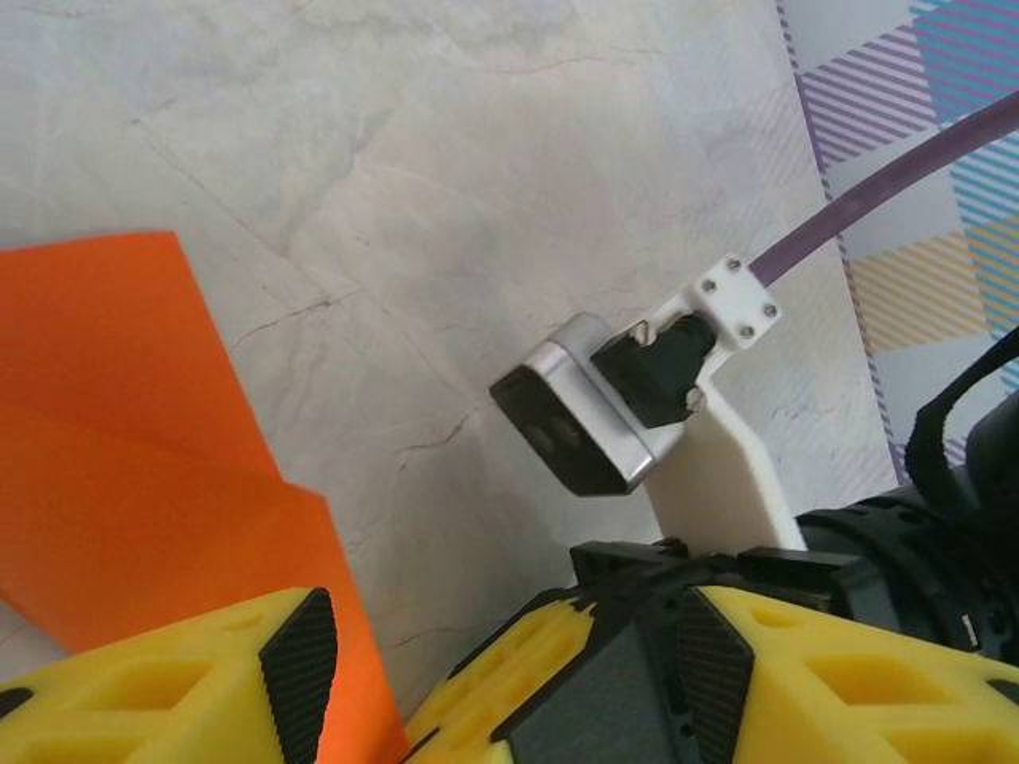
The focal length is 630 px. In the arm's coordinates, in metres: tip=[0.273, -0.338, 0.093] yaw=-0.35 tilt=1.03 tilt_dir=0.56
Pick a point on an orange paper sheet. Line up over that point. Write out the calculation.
Orange paper sheet: pixel (150, 513)
Spot straight below the gripper: (272, 604)
Offset right in the picture: about -0.030 m
Offset up in the picture: about 0.019 m
Picture right, in the arm's axes = (cos(yaw), sin(yaw)) = (cos(-0.35), sin(-0.35)) = (0.939, -0.343)
Picture up, in the arm's axes = (-sin(yaw), cos(yaw)) = (0.343, 0.939)
Move = offset right * picture right + offset up * picture up = -0.030 * (0.939, -0.343) + 0.019 * (0.343, 0.939) = (-0.022, 0.028) m
Target = tip + move = (0.273, -0.338) + (-0.022, 0.028) = (0.251, -0.310) m
Length of the move = sqrt((-0.022)^2 + 0.028^2) = 0.036 m
Lined up to begin with (within 0.02 m)? 0.036 >= 0.02, so no
